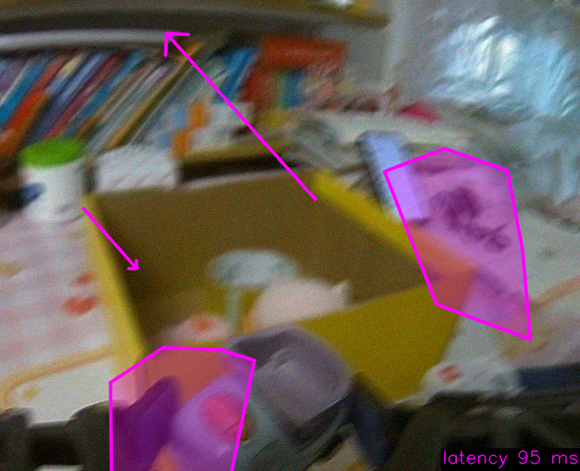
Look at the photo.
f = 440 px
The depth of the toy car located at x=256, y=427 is 10.3 centimetres.
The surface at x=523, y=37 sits 167.0 centimetres from the camera.
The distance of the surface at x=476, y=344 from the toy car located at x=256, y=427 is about 37.3 centimetres.
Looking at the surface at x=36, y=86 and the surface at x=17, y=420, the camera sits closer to the surface at x=17, y=420.
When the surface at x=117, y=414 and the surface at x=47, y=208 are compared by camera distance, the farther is the surface at x=47, y=208.
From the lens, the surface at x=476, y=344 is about 41.2 centimetres away.
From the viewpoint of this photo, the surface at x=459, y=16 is 137.7 centimetres away.
